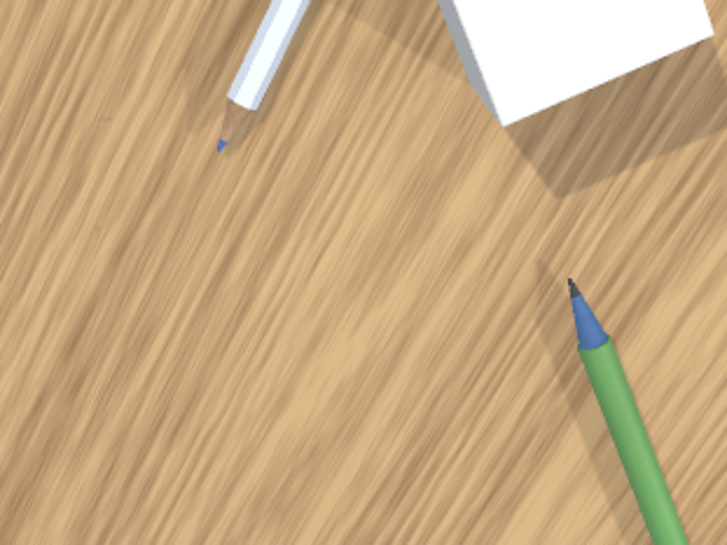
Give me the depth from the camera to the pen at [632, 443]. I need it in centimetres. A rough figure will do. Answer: 38
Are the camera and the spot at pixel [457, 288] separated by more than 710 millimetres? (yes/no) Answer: No
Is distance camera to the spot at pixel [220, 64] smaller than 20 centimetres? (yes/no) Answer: No
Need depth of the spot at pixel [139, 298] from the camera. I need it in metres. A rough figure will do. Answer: 0.36
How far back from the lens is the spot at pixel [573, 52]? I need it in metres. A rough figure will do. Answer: 0.30
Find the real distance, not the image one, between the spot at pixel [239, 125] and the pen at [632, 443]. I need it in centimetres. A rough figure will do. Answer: 15
